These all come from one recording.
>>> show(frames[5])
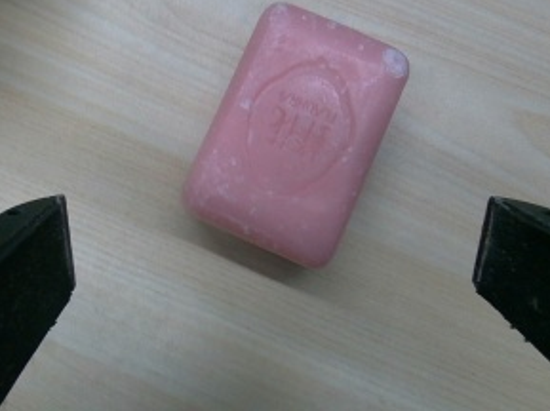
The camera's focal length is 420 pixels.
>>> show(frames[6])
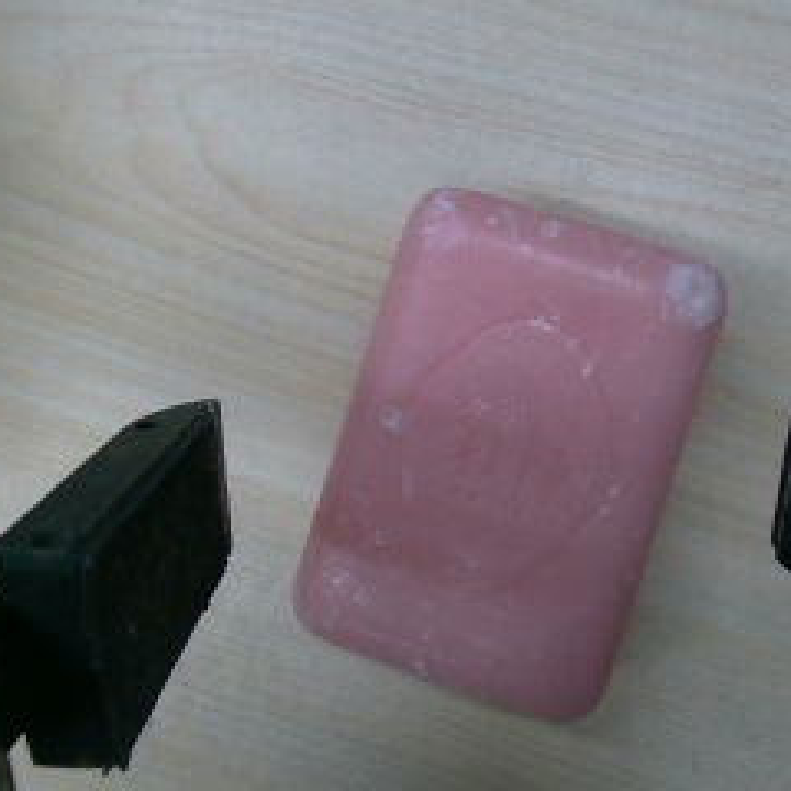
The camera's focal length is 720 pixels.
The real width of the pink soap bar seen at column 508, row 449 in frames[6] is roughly 50 millimeters.
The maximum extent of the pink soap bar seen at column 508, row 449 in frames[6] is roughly 75 millimeters.
